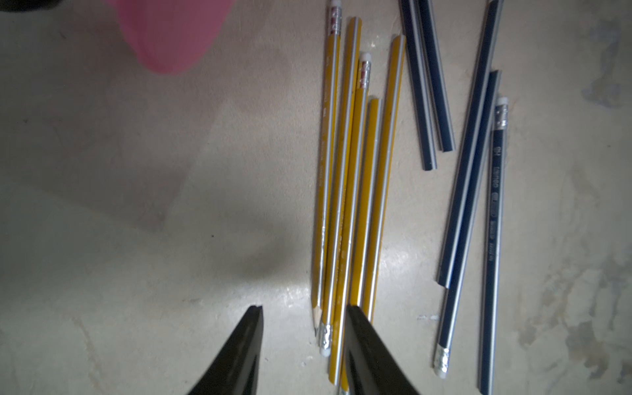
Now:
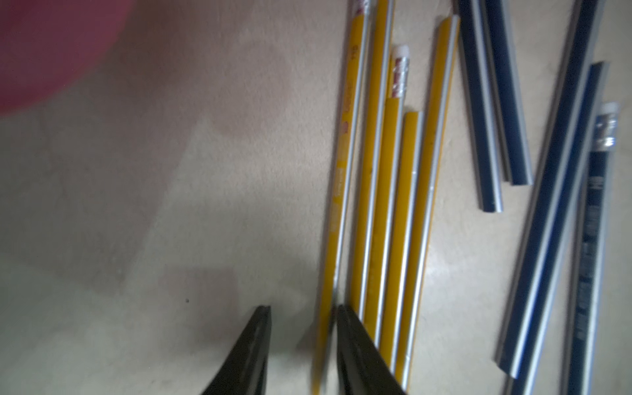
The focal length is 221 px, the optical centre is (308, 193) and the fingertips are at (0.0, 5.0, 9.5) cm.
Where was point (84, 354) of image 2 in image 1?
[129, 278]
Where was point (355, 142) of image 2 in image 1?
[333, 120]
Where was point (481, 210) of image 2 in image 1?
[424, 169]
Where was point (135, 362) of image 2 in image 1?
[169, 284]
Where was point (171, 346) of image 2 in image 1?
[199, 271]
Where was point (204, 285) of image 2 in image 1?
[225, 224]
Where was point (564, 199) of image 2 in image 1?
[477, 163]
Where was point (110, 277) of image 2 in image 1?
[153, 218]
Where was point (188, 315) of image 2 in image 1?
[213, 247]
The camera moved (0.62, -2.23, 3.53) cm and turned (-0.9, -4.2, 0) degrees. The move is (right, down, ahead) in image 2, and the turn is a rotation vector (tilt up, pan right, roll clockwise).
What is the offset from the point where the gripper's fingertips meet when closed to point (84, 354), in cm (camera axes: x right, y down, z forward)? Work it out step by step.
Same point in image 1: (129, 278)
Lens distortion: small
With the camera's turn undone = (129, 278) rotated by (0.9, 4.2, 0) degrees = (155, 270)
Shift in y = 270 - 354 = -84 px
Pixels from centre = 270 - 193 = 77 px
Depth = (focal length * move down - pixels from centre * move ahead) / shift = (221 * (-2.23) - 77 * 3.53) / (-84) = (-492.83 - 271.81) / (-84) = -764.64 / (-84) = 9.1 cm
Right of the camera: about -9.3 cm
Down from the camera: about 6.2 cm
Offset = (right, down, depth) - fingertips = (-9.3, 6.2, 9.1) - (0.0, 5.0, 9.5) = (-9.3, 1.2, -0.4) cm
Is that point where the fingertips would close? no
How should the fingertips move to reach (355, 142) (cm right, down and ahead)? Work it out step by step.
Same point in image 1: (333, 120)
Lens distortion: small, but non-square pixels can throw off triangulation
Depth: about 9.0 cm
Right of the camera: about 1.9 cm
Down from the camera: about -1.9 cm
Offset = (right, down, depth) - fingertips = (1.9, -1.9, 9.0) - (0.0, 5.0, 9.5) = (1.9, -6.9, -0.5) cm
Is that point where the fingertips would close? no
